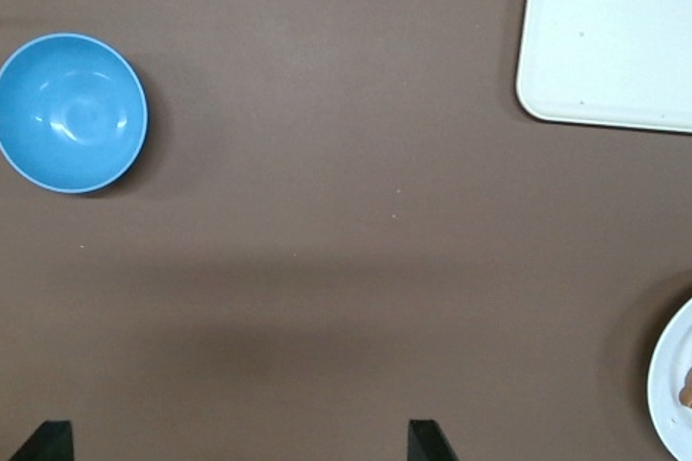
[request] Give the pixel coordinates of a blue bowl.
[reply] (69, 114)
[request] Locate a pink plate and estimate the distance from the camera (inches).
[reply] no pink plate in view
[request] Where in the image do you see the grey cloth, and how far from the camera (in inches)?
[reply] not visible
